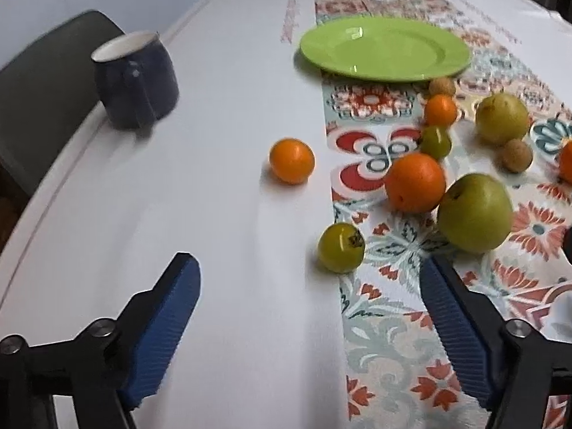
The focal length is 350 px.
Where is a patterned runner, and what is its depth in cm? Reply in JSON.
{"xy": [428, 349], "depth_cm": 16.2}
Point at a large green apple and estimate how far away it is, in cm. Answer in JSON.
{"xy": [475, 213], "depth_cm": 18.2}
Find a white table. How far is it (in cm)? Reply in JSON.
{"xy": [210, 132], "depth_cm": 32.9}
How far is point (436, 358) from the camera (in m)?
0.158
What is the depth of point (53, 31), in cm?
41.2
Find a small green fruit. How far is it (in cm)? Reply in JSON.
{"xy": [340, 247], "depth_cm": 19.3}
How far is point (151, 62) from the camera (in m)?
0.318
